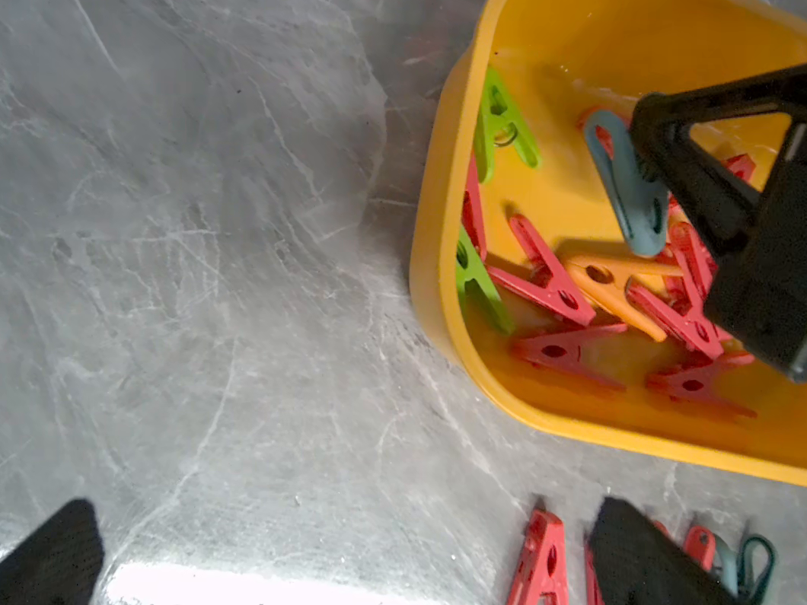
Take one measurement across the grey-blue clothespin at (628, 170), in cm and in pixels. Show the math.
Real size ≈ 5.8 cm
Edges: (604, 110), (660, 250)
Apparent size = √((660 − 604)² + (250 − 110)²) = 151 px
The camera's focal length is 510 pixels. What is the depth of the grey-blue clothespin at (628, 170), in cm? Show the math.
Distance = focal length × real size / apparent size = 510 × 5.8 / 151 = 19.6 cm
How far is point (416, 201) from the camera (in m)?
0.231
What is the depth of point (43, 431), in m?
0.191
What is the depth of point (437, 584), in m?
0.220
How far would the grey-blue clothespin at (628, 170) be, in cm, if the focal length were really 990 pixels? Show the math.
Distance = focal length × real size / apparent size = 990 × 5.8 / 151 = 38.0 cm
